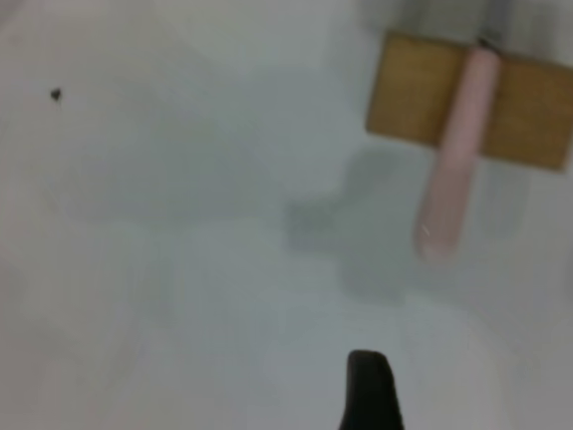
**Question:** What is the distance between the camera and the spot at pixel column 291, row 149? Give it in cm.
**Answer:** Roughly 26.3 centimeters.

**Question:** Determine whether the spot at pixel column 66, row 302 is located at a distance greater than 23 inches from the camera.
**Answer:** No.

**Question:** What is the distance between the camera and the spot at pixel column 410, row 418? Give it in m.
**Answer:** Roughly 0.281 meters.

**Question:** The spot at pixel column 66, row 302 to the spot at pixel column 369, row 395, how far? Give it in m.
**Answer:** Roughly 0.221 meters.

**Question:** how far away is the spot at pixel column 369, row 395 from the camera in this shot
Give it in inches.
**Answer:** Roughly 4.1 inches.

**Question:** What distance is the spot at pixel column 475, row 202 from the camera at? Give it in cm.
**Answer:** Roughly 25.9 centimeters.

